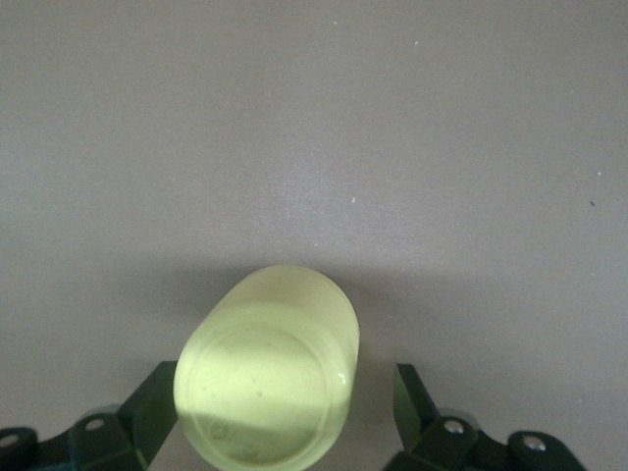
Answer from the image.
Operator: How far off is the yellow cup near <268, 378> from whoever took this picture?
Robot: Roughly 4.4in.
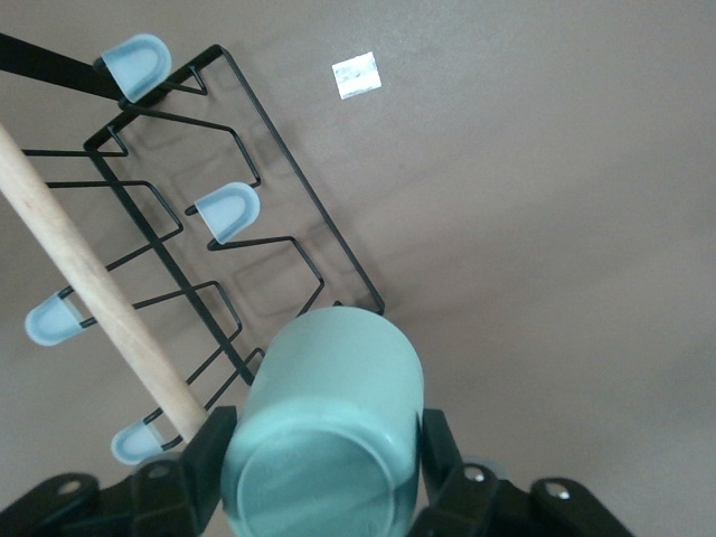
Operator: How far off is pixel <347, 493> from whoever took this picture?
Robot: Roughly 5.0in.
